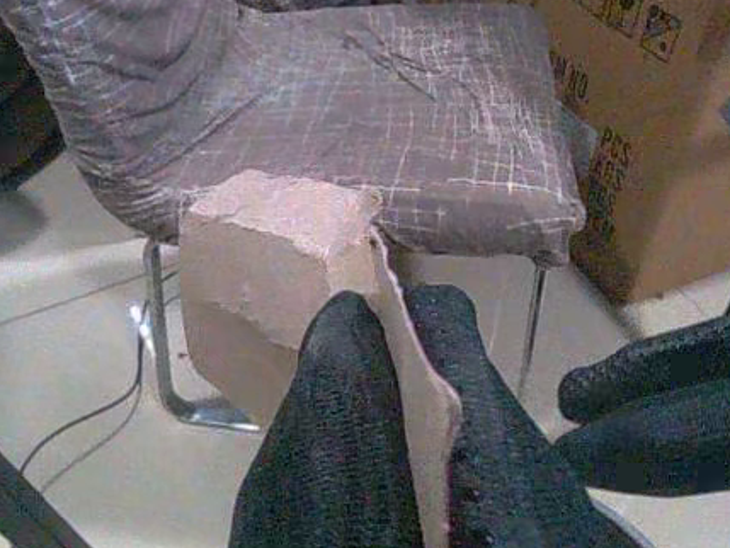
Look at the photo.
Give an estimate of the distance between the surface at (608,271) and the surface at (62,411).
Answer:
Just about 81.5 centimeters.
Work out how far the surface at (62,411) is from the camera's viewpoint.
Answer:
96.3 centimeters from the camera.
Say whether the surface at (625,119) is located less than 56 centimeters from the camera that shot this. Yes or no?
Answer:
no
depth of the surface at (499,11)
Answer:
It's about 83.8 centimeters away.
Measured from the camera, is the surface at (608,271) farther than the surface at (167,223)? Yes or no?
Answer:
yes
